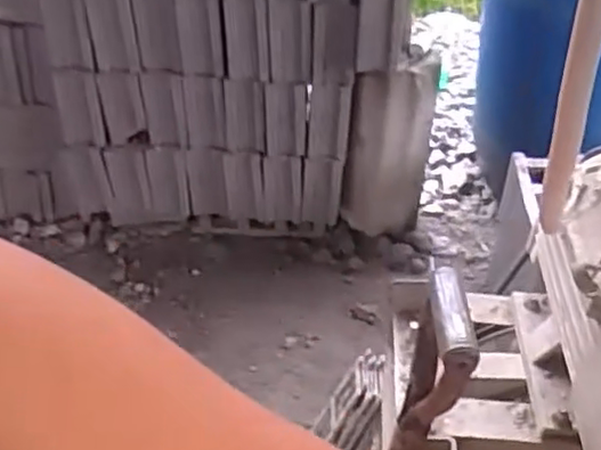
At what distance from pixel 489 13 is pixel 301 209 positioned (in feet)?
2.560

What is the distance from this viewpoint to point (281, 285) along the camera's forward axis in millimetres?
2087

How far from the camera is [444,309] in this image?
0.633 meters

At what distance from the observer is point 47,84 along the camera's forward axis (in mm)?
1892

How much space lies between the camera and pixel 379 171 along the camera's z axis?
1939 millimetres

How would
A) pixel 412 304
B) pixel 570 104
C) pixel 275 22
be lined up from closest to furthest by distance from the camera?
pixel 570 104 → pixel 412 304 → pixel 275 22

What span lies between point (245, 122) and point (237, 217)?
0.312m

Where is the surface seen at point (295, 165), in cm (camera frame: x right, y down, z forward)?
(-0.8, -15.6, 187.9)

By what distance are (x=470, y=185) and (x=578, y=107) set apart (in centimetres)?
190.6

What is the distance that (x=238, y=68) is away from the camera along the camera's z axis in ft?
5.705

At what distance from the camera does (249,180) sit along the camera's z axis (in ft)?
6.354

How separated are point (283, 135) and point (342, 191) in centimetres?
28.0

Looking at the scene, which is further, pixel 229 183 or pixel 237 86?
pixel 229 183

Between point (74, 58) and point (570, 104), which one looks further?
point (74, 58)

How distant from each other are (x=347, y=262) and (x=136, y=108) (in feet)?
2.324

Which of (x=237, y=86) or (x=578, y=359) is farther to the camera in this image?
(x=237, y=86)

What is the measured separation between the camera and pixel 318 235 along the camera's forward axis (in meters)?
2.102

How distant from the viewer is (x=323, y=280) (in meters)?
2.050

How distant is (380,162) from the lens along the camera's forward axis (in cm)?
192.5

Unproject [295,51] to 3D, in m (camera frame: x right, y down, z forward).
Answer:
(-0.008, -0.413, 1.704)

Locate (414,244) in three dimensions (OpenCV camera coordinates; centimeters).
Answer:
(34.6, 5.8, 213.8)

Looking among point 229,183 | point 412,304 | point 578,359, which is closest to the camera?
point 578,359

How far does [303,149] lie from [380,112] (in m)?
0.219
